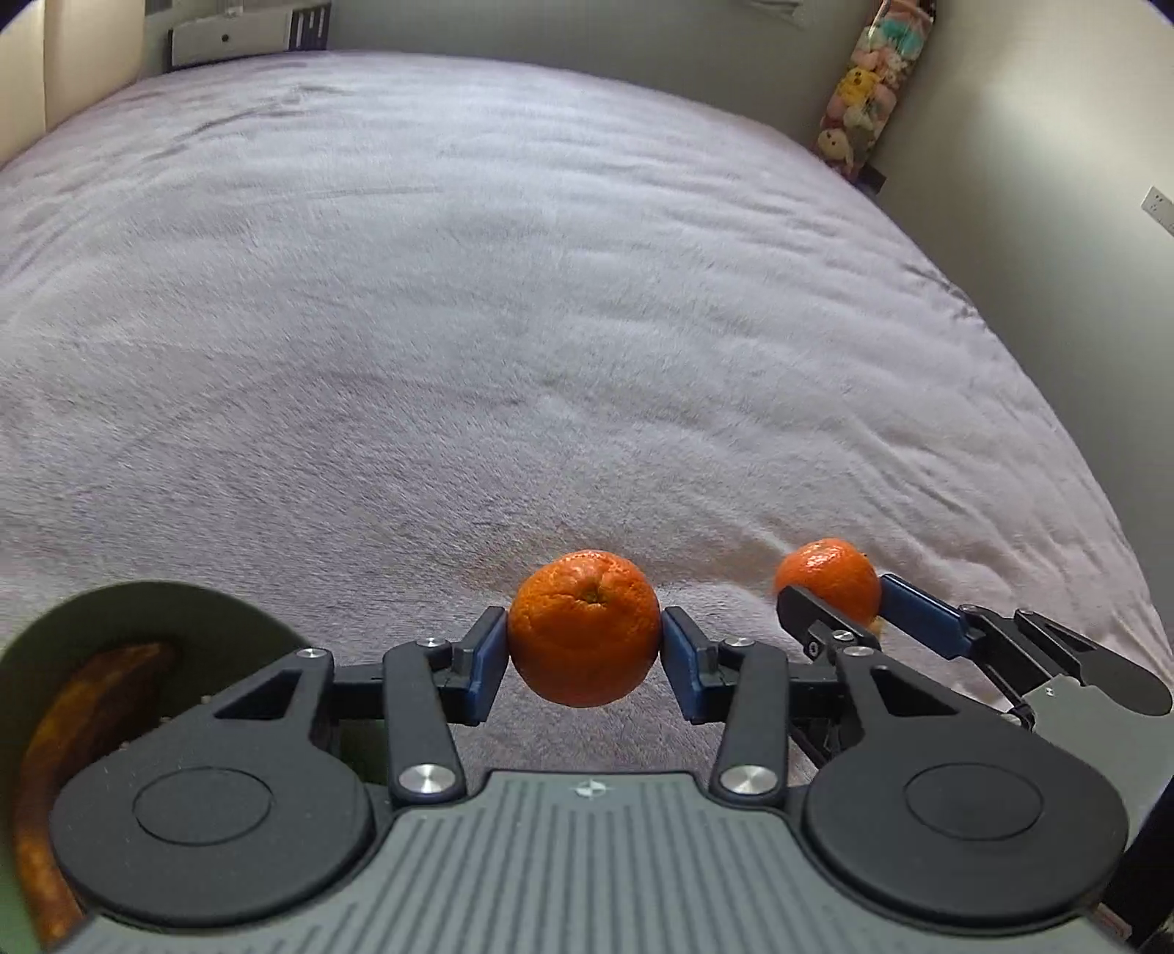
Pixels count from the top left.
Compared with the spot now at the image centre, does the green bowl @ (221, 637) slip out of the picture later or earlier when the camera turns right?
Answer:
earlier
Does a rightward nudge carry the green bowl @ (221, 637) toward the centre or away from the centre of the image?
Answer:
toward the centre
